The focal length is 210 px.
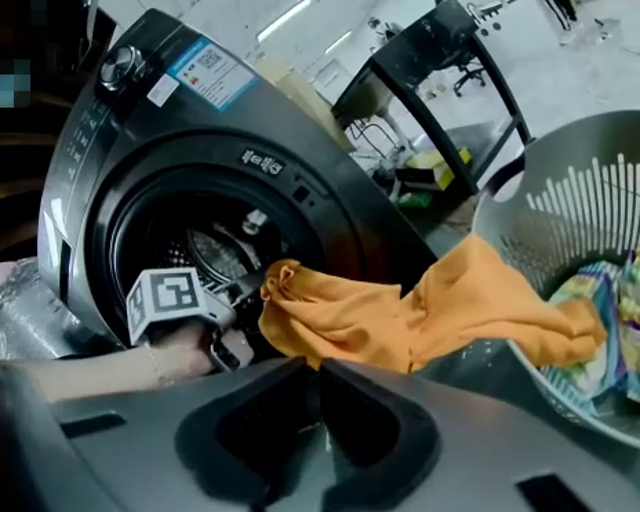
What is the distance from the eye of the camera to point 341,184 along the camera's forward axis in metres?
0.273

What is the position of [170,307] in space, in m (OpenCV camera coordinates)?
(-0.158, 0.054, 0.189)

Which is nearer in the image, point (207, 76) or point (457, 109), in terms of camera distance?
point (207, 76)

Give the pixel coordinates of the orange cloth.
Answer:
(454, 308)

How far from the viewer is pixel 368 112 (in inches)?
34.02

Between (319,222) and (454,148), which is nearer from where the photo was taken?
(319,222)

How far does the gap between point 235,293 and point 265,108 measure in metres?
0.248

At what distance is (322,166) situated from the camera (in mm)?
259

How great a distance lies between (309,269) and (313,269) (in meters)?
0.020

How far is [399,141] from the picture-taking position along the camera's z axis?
0.966m

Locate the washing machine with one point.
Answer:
(148, 108)

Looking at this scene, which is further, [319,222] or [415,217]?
[415,217]

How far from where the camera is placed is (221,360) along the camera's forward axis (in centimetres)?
21.5

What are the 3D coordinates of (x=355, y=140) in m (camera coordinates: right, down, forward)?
(0.187, -0.616, 1.018)

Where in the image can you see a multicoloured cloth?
[618,329]

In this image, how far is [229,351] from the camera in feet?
0.744

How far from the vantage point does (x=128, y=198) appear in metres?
0.233

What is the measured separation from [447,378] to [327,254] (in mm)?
379

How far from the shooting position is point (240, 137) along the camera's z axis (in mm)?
228

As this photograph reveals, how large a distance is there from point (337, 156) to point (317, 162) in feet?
0.090
